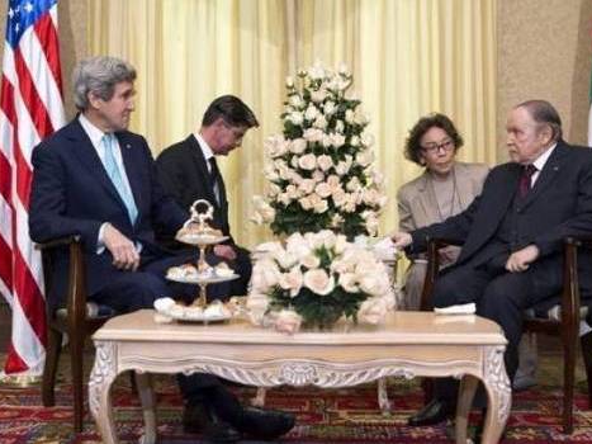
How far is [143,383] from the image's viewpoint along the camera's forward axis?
10.7 ft

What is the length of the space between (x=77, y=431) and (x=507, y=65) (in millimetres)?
3466

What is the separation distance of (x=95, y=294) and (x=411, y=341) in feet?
5.39

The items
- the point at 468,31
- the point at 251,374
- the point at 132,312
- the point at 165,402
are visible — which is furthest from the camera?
the point at 468,31

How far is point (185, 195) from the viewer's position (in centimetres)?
463

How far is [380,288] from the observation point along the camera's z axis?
2691 millimetres

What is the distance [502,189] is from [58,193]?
2038 mm

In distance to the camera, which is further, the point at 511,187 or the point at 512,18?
the point at 512,18

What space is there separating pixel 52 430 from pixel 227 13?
3001 millimetres

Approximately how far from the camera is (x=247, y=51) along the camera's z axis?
18.1 feet

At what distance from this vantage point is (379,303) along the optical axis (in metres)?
2.70

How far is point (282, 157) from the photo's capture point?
4281 millimetres

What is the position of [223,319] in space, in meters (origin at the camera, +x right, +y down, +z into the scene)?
(-0.23, 0.31, 2.83)

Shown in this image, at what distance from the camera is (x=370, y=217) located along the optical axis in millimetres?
4246

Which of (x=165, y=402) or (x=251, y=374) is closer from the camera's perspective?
(x=251, y=374)

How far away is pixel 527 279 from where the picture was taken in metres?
3.75

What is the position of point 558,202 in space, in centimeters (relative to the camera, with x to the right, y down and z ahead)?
(118, -9, 392)

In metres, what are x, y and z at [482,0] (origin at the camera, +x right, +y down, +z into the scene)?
(1.15, -1.37, 5.38)

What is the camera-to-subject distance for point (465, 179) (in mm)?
4746

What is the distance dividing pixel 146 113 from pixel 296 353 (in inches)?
125

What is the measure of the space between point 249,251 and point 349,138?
41.6 inches

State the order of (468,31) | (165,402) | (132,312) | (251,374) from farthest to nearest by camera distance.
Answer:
(468,31) > (165,402) > (132,312) > (251,374)

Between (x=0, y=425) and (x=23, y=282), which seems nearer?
(x=0, y=425)
